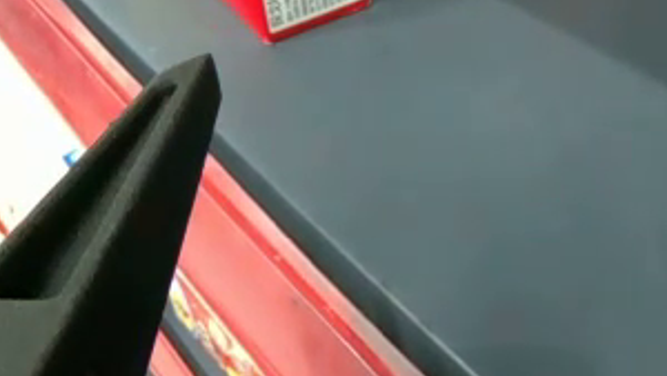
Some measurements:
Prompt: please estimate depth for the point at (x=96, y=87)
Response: 32.4 centimetres

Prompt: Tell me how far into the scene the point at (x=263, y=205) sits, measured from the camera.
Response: 25.9 centimetres

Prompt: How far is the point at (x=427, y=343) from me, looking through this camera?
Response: 21.1 centimetres

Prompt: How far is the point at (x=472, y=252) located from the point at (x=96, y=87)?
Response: 18.3 centimetres

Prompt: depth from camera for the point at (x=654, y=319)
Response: 20.6 centimetres

